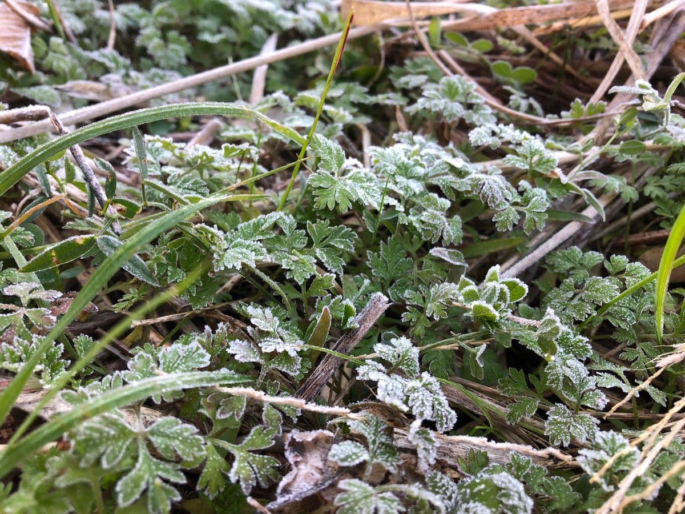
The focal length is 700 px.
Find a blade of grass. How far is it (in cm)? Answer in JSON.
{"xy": [107, 340], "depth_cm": 23.3}
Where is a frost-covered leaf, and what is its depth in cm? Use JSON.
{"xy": [250, 460], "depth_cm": 26.8}
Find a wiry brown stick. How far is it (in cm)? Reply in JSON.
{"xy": [342, 348], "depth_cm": 31.4}
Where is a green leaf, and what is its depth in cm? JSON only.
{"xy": [60, 253], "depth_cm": 31.2}
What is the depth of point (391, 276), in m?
0.34
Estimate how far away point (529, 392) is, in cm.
31.4
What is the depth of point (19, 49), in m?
0.45
